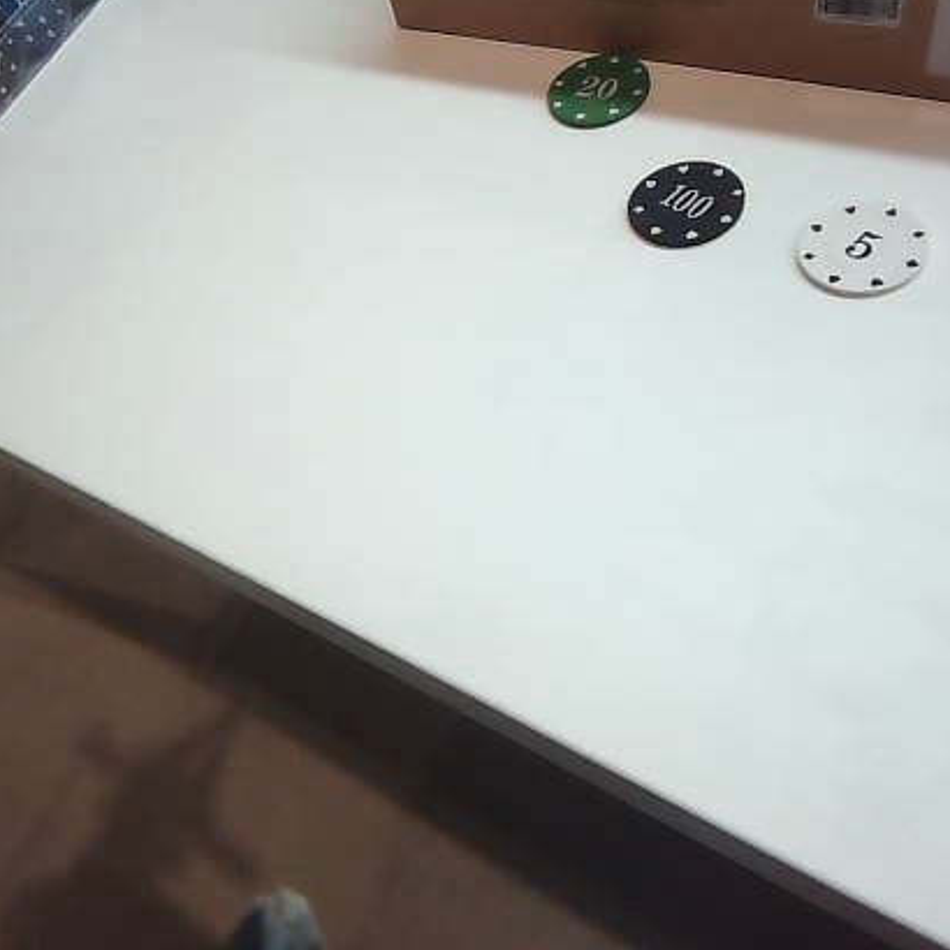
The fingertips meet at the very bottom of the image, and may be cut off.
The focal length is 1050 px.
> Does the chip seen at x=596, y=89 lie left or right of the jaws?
right
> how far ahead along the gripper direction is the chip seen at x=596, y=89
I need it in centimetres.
36.9
